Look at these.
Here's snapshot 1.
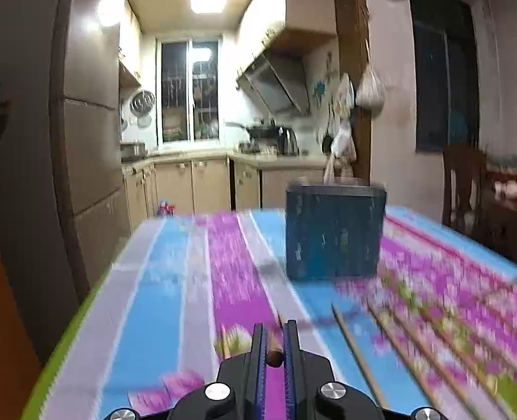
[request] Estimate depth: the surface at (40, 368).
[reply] 77.8 centimeters.
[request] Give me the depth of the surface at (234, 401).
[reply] 7.0 centimeters.
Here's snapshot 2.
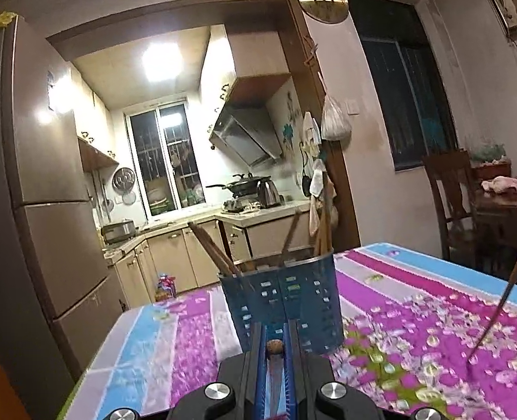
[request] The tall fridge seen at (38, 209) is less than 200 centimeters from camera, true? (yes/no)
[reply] Yes.
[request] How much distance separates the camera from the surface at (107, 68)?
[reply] 232.2 centimeters.
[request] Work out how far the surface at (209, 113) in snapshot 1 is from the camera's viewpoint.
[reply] 364.9 centimeters.
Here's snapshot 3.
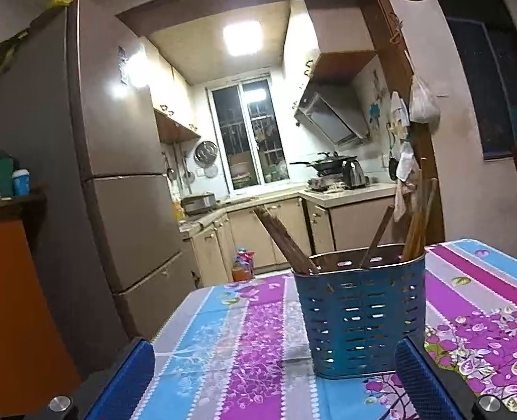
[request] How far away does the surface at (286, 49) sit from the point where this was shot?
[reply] 280.3 centimeters.
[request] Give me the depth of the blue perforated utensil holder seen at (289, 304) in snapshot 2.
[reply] 37.6 centimeters.
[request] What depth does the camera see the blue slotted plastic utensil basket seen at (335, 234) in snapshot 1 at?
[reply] 43.3 centimeters.
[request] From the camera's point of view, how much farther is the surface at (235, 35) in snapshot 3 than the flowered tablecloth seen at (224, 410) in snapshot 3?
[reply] 219.2 centimeters.
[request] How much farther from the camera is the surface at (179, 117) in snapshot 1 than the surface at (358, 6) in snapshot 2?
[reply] 174.1 centimeters.
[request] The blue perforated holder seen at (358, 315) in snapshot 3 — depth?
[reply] 31.1 centimeters.
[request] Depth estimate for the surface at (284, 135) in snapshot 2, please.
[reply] 240.5 centimeters.
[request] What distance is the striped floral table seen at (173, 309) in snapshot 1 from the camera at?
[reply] 38.5 centimeters.
